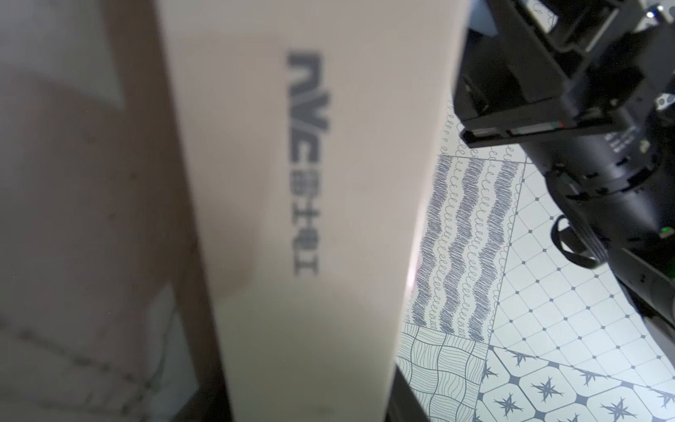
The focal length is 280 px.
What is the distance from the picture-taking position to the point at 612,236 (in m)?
0.214

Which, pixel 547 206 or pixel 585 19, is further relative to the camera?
pixel 547 206

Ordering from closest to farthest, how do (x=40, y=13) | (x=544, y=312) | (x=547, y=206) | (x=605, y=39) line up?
(x=40, y=13)
(x=605, y=39)
(x=547, y=206)
(x=544, y=312)

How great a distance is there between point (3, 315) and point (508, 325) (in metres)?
0.735

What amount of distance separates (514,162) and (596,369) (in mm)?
402

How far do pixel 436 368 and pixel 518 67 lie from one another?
0.674m

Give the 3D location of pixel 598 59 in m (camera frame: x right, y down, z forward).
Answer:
(0.133, -0.073, 0.152)

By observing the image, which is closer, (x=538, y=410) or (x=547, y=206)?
(x=547, y=206)

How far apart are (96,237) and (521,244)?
67.4 centimetres

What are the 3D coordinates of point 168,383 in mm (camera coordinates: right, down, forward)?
(-37, 35, 60)

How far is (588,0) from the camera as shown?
15.4 centimetres

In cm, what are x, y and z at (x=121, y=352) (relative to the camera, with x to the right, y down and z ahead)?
(-3.7, 2.3, 4.6)

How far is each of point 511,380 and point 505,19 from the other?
706 millimetres

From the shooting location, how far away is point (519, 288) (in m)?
0.603

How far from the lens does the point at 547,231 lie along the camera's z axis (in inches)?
22.46

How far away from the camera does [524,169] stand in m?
0.559

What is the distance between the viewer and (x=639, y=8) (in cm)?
15.3

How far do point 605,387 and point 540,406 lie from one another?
118 millimetres

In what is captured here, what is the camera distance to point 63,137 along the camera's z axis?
0.104 ft

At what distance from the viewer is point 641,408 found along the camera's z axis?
1.956 feet

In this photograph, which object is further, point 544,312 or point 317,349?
point 544,312

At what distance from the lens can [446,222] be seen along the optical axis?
61.2cm

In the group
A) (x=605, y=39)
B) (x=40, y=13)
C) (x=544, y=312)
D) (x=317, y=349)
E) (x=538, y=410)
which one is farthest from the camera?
(x=538, y=410)
